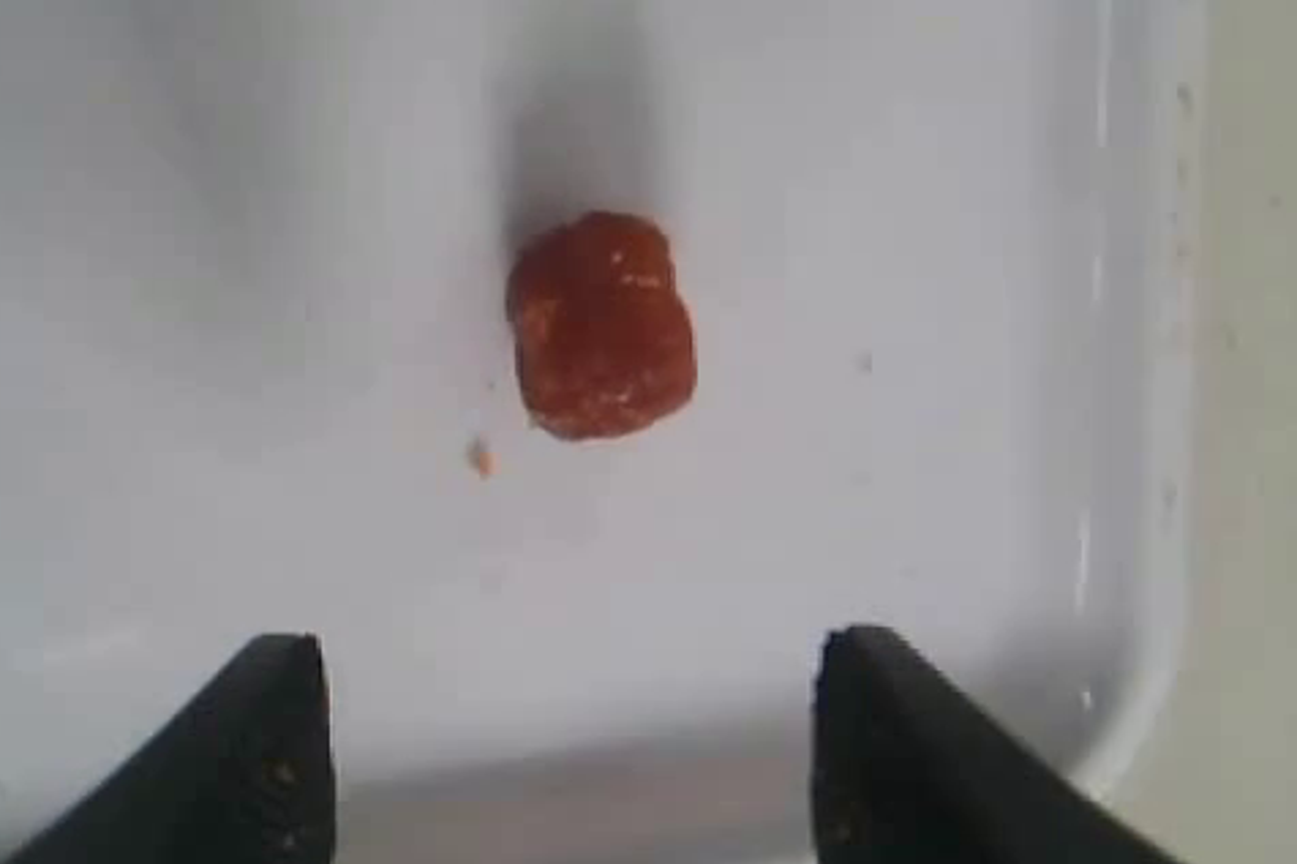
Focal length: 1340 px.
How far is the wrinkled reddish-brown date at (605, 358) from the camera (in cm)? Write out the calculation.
Real size ≈ 2.3 cm
Endpoints: (583, 220), (618, 435)
Size in the image = sqrt((618 - 583)^2 + (435 - 220)^2) = 218 px
Distance from the camera = focal length * real size / size in the image = 1340 * 2.3 / 218 = 14.1 cm
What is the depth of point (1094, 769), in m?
0.18
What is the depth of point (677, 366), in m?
0.14
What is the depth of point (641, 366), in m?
0.14
